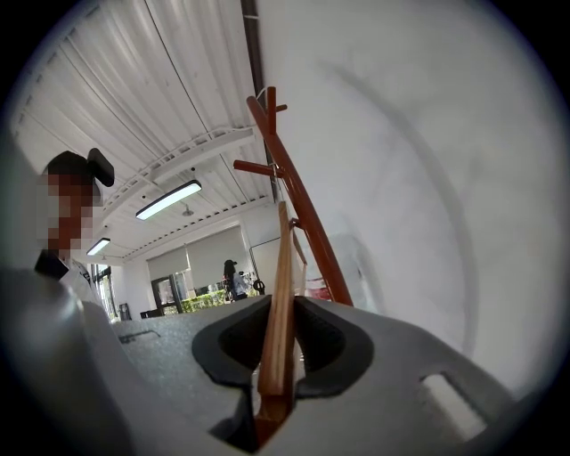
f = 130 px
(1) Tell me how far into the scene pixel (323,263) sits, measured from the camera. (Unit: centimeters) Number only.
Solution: 20.4
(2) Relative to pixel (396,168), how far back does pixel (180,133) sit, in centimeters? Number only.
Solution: 87.8
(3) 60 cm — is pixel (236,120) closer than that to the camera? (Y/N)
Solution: N
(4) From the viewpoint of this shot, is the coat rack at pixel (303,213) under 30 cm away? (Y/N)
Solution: Y
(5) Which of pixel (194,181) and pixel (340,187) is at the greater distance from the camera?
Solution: pixel (194,181)
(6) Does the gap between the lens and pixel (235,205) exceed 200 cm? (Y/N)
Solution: Y
